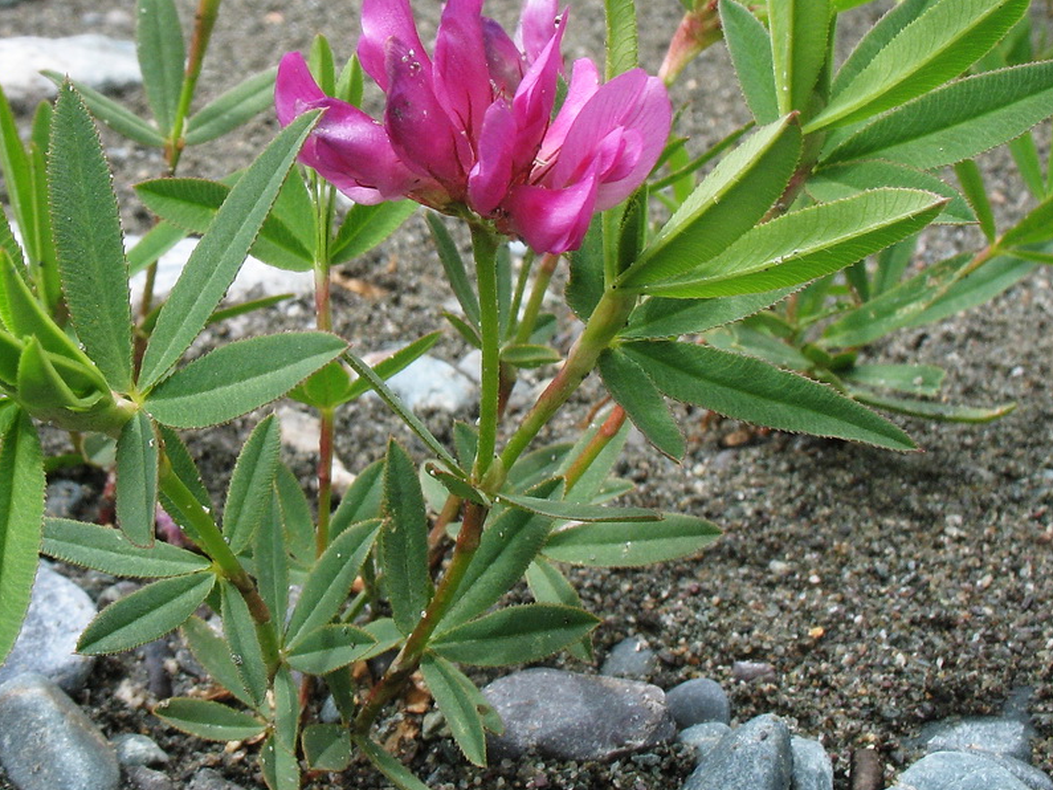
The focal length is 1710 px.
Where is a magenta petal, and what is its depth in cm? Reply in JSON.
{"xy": [420, 119], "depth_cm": 19.5}
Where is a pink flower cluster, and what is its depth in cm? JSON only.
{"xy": [482, 118], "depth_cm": 20.0}
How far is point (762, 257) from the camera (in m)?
0.200
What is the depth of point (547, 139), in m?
0.201
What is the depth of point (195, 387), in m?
0.202
